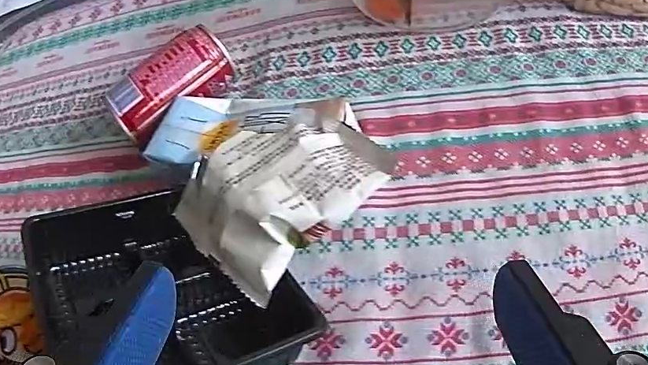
Q1. Find the true width of the crumpled white wrapper seen at (x=278, y=193).
A1. roughly 3.6 inches

Q2. What is the direct line distance between the red snack bag seen at (x=6, y=319) and the blue carton seen at (x=191, y=130)?
A2. roughly 6.2 inches

Q3. Estimate the real-world distance between the patterned tablecloth seen at (x=569, y=154) and the red can seen at (x=172, y=79).
A3. roughly 9.7 inches

